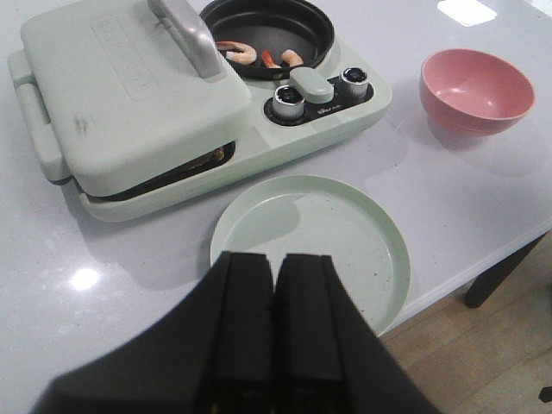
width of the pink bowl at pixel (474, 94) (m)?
0.144

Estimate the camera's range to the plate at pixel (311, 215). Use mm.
439

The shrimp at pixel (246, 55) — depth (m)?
0.504

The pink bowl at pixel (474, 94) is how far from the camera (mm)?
561

